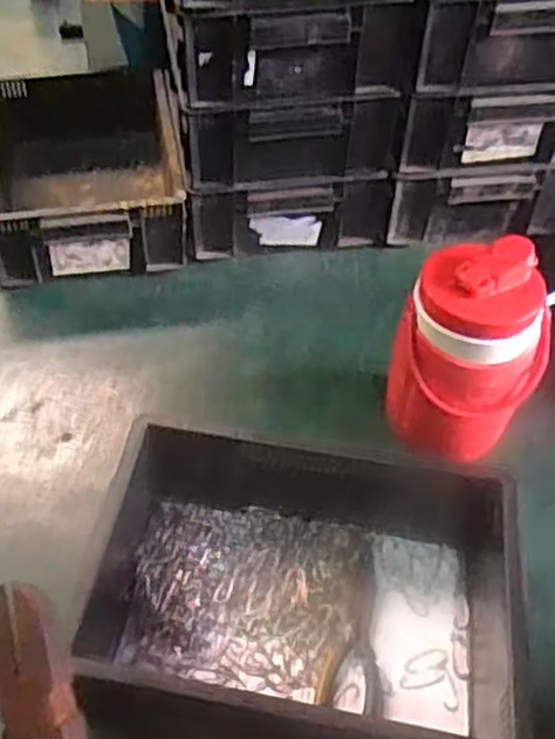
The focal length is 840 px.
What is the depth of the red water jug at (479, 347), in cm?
80.2
